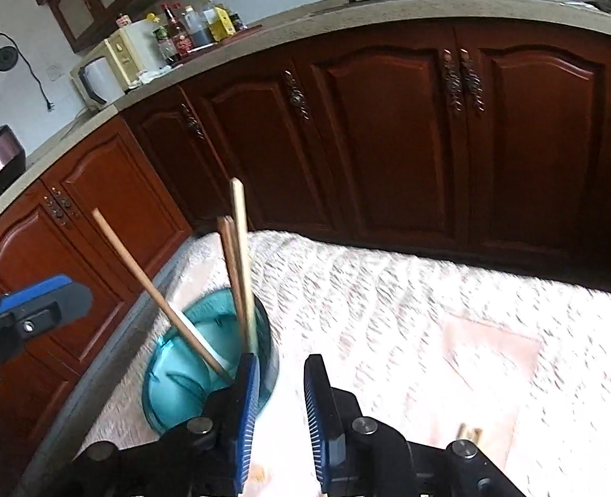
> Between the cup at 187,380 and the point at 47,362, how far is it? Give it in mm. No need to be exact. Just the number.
1140
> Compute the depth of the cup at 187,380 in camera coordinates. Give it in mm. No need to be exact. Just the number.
251
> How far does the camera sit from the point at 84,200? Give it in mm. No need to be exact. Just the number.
1024
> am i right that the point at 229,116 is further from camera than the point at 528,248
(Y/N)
Y
